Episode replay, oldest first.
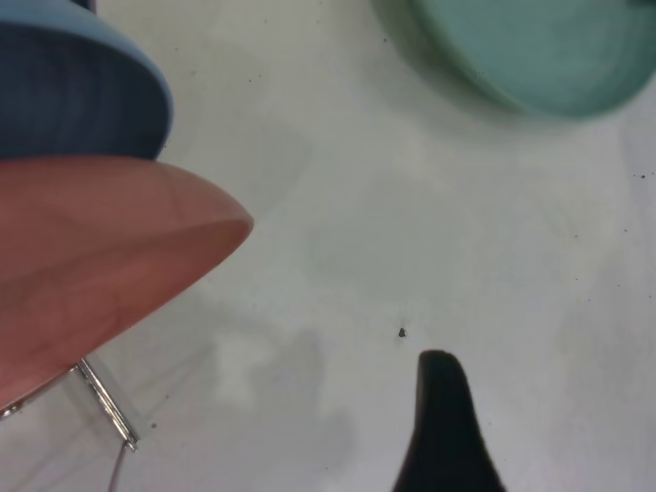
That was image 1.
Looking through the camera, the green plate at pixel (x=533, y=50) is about 0.36 m away.
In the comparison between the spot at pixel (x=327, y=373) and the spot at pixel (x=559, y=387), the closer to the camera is the spot at pixel (x=327, y=373).
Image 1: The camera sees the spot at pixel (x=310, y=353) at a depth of 0.30 m.
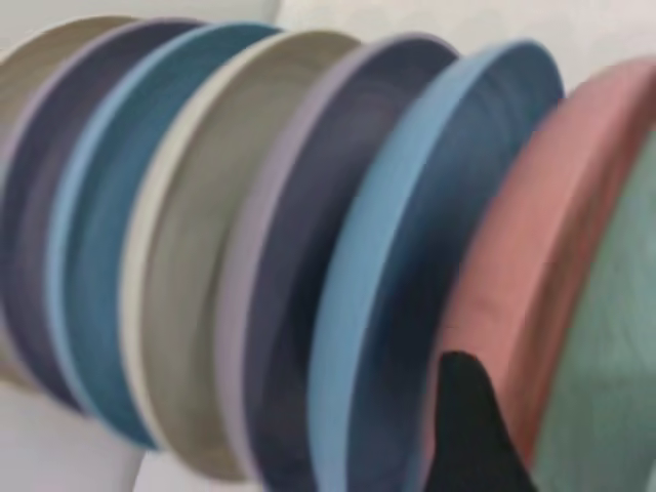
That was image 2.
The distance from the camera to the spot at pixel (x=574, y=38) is 0.36 m.
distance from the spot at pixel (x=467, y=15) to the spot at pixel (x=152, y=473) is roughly 0.35 m
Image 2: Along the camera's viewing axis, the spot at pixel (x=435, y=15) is 0.40 m out.
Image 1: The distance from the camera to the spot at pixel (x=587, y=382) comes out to 0.35 m.
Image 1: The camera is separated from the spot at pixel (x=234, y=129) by 0.30 m.
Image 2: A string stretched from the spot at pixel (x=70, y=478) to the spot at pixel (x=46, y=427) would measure 0.04 m.
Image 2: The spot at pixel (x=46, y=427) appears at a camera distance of 0.40 m.
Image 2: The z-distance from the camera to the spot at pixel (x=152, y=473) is 0.40 m.
